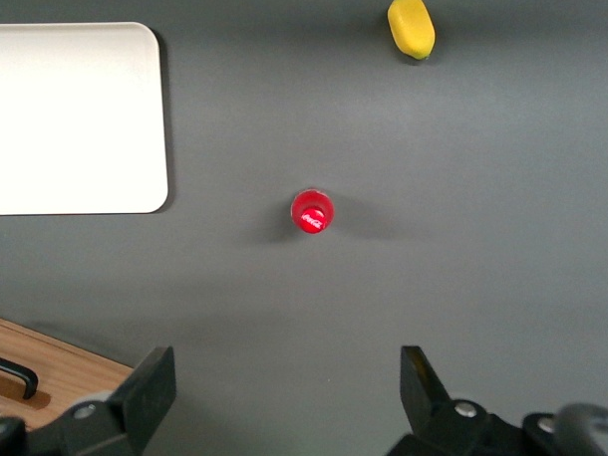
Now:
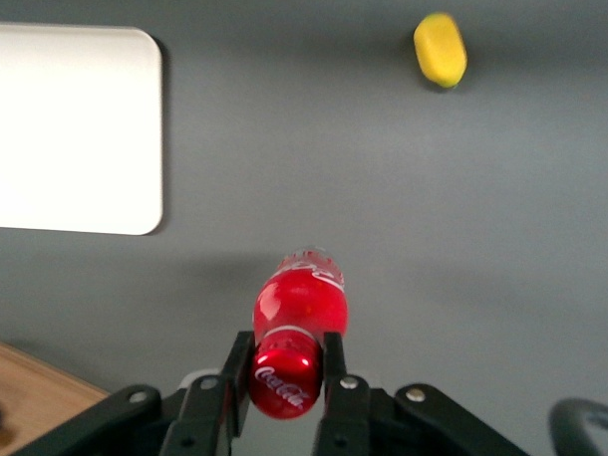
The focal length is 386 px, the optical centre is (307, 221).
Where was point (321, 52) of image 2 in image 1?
[305, 34]
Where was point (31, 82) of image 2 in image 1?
[39, 76]
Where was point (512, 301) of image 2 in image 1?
[492, 249]
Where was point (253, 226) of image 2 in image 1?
[254, 197]
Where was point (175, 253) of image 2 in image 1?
[183, 227]
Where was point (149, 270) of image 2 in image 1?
[159, 245]
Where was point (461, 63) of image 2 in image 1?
[431, 36]
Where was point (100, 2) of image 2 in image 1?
out of view
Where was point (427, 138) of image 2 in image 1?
[405, 107]
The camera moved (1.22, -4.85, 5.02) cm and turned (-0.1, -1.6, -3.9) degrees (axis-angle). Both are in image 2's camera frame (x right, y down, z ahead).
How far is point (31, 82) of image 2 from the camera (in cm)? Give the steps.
Match in image 1: (39, 76)
Lens distortion: small
With the camera's turn undone = (39, 76) rotated by (0.1, 1.6, 3.9) degrees = (65, 61)
Shift in x = 65 - 31 = 34 px
Pixels from centre = 65 - 307 = -242 px
Depth = (focal length × move right - pixels from centre × move ahead) / shift = (386 × 1.22 - (-242) × 5.02) / 34 = (470.92 - (-1214.84)) / 34 = 1685.76 / 34 = 49.6 cm
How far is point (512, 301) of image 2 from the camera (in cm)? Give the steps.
Match in image 1: (492, 249)
Lens distortion: small
With the camera's turn undone = (492, 249) rotated by (0.1, 1.6, 3.9) degrees = (503, 262)
Shift in y = 262 - 301 = -39 px
Pixels from centre = 262 - 221 = 41 px
Depth = (focal length × move down - pixels from centre × move ahead) / shift = (386 × (-4.85) - 41 × 5.02) / (-39) = (-1872.1 - 205.82) / (-39) = -2077.92 / (-39) = 53.3 cm
